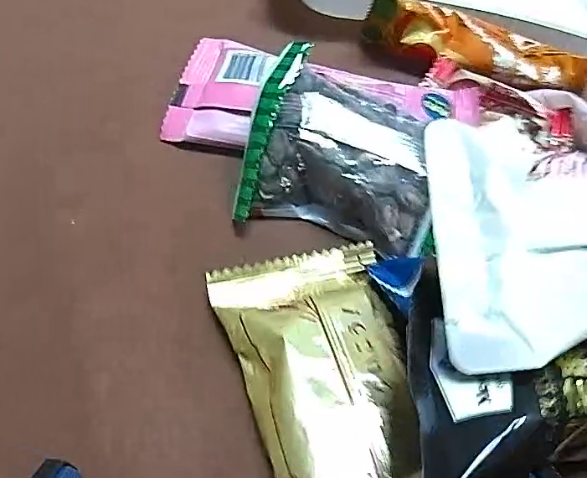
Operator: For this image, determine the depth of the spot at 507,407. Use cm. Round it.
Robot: About 10 cm.
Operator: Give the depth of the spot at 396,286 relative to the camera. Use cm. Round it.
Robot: I'd estimate 14 cm.
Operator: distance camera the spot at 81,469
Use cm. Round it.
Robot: Close to 13 cm.
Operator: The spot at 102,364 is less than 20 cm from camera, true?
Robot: yep
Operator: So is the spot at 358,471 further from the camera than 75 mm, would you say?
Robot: yep
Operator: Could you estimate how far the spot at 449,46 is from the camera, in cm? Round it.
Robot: It's 24 cm away.
